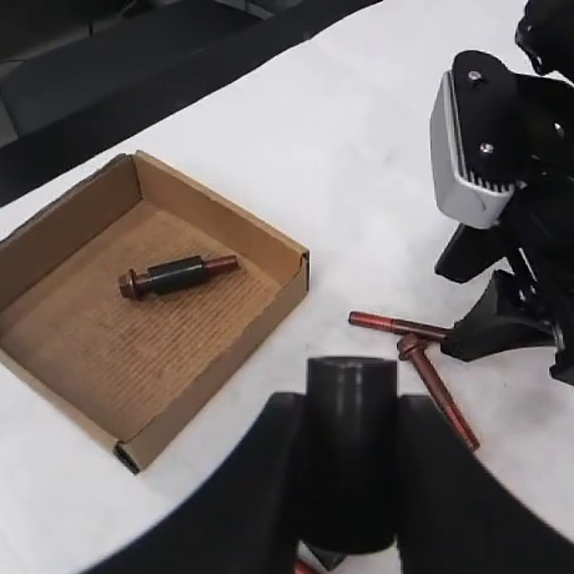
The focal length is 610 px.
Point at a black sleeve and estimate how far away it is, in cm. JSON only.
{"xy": [348, 473], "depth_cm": 10.3}
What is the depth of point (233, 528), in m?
0.072
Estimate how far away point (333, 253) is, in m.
0.418
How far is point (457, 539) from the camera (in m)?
0.071
